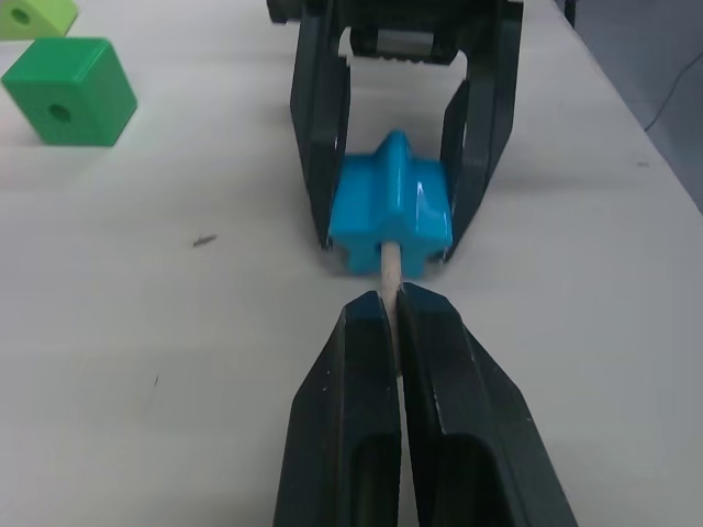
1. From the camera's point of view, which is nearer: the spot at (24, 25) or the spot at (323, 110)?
The spot at (323, 110).
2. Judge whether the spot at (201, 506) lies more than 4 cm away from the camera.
Yes.
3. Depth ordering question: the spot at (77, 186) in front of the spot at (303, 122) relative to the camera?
No.
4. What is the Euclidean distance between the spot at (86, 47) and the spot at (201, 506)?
15.9 cm.
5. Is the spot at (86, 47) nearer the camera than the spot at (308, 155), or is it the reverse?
The spot at (308, 155).
